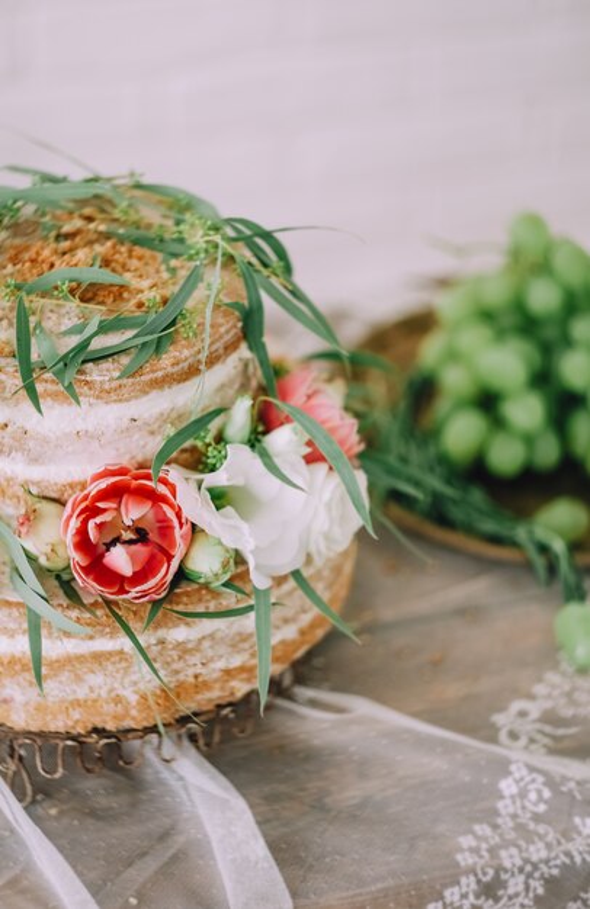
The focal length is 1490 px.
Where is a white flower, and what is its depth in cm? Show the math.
Location: (256, 506)
Opposite edges: (234, 445), (281, 574)
Span in pixels = √((281 - 234)² + (574 - 445)²) = 137 px
Real span ≈ 4.6 cm
Depth = focal length × real span / span in pixels = 1490 × 4.6 / 137 = 50.0 cm
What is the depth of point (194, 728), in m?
0.52
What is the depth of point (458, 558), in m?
0.67
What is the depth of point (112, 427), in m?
0.49
